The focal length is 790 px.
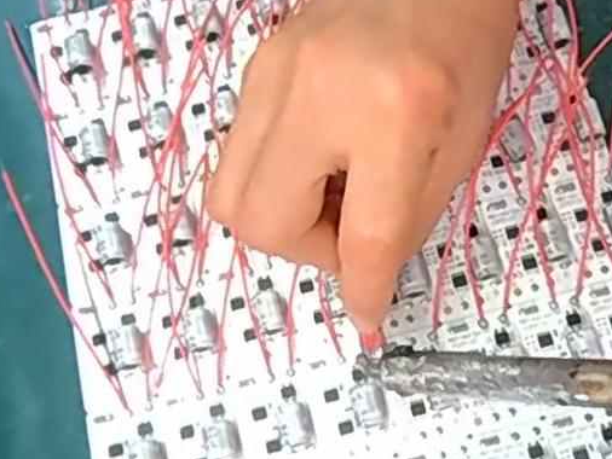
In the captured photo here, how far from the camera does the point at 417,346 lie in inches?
10.61

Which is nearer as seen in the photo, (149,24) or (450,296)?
(450,296)

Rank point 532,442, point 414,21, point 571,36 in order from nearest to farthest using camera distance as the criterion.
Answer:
point 414,21
point 532,442
point 571,36

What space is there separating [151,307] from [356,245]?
0.317 ft

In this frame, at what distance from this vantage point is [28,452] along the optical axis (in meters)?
0.28

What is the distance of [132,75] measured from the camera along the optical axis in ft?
1.05

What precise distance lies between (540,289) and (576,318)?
1.6 cm

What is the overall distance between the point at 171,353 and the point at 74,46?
0.13 m

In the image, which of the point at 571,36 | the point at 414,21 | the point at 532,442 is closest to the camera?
the point at 414,21

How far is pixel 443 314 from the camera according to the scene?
27.3cm

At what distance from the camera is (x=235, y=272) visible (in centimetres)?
28.5

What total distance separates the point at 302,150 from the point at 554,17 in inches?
5.12

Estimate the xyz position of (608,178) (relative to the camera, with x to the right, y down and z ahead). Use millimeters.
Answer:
(110, -19, 279)

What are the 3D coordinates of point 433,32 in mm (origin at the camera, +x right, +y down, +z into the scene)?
(35, -54, 216)

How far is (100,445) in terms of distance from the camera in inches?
10.90

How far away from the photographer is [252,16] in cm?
31.8

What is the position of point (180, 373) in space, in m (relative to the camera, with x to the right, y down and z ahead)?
(-0.043, 0.051, 0.281)

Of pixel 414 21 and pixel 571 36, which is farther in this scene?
pixel 571 36

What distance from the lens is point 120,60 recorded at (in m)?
0.33

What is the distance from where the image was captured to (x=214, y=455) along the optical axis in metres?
0.26

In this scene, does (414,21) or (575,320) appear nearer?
(414,21)

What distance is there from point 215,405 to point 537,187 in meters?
0.14

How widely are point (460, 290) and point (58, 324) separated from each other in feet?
0.48
